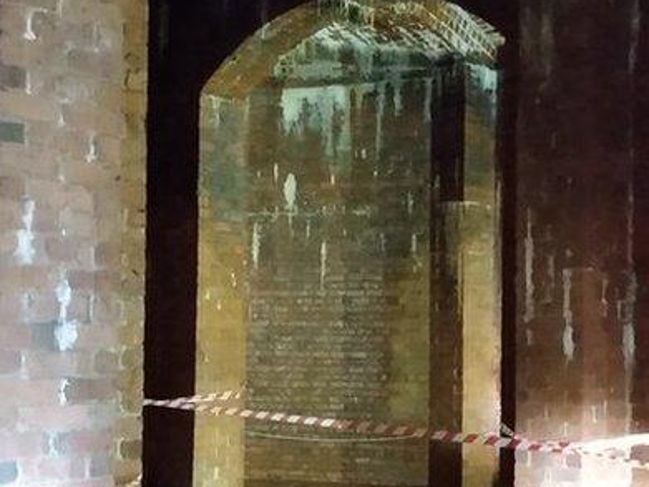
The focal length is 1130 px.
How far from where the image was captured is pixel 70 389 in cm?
368

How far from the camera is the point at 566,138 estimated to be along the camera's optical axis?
21.9 ft

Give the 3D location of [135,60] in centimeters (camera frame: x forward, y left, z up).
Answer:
(444, 73, 70)

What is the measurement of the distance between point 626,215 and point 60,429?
402cm

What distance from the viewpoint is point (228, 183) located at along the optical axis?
951 cm

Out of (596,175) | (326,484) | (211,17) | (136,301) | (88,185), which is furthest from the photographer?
(326,484)

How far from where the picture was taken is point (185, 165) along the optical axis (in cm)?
941

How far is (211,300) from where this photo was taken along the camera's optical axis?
30.8 feet

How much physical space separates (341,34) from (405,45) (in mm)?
710

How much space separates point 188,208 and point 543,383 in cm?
384

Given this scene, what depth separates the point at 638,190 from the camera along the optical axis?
659cm

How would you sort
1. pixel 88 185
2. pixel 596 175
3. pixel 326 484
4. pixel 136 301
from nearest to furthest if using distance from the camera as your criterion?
pixel 88 185 → pixel 136 301 → pixel 596 175 → pixel 326 484

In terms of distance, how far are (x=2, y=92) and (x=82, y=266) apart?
0.60m

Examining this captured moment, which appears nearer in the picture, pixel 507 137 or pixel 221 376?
pixel 507 137

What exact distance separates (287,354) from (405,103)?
10.5ft

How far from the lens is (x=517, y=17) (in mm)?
7189

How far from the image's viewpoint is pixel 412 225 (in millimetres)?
12883

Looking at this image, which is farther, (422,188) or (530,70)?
(422,188)

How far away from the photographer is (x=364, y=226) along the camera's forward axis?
1308cm

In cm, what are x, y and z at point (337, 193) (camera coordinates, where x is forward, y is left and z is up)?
(1321, -16, 58)

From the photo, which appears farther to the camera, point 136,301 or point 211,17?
point 211,17

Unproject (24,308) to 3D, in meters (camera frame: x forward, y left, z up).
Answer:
(3.60, 0.95, -0.21)

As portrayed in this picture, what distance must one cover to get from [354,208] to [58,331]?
9.58 meters
